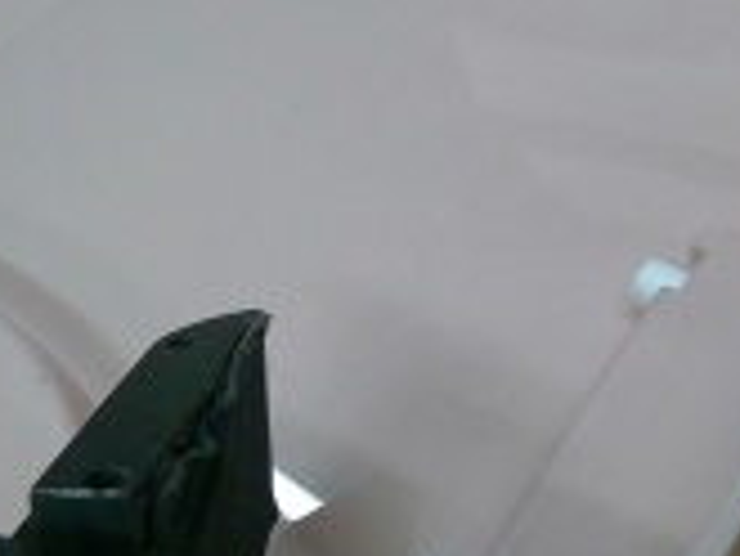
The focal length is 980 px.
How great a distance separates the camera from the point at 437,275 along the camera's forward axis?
0.487 ft

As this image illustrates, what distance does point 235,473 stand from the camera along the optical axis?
88 mm

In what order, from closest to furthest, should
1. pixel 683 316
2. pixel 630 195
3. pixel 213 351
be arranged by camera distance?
pixel 213 351
pixel 683 316
pixel 630 195

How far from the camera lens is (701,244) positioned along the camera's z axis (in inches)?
5.09

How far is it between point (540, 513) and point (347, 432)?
0.107ft

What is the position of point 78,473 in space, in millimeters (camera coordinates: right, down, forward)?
(-21, 14, 73)

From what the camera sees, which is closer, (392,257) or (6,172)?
(392,257)

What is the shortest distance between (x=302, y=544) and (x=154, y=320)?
5.7 centimetres

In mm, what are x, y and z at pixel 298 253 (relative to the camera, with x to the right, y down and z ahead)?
(-11, -4, 163)

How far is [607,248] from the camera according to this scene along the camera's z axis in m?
0.139

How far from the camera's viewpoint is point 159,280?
0.550 ft

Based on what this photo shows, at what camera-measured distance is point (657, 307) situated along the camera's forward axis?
0.403 ft

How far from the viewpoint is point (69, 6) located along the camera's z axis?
213 millimetres

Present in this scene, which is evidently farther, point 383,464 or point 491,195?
point 491,195

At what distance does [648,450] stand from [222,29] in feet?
0.420

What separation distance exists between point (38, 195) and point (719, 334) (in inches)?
4.96

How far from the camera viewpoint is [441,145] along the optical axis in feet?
0.547

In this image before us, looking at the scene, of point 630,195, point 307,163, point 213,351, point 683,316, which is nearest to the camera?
point 213,351

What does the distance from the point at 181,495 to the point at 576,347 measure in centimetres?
6.8

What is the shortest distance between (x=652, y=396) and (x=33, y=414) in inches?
3.44

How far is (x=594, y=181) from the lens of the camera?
14.9 cm

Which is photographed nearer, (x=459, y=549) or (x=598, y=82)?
(x=459, y=549)

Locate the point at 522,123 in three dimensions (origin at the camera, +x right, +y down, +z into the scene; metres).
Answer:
(0.026, -0.026, 0.163)
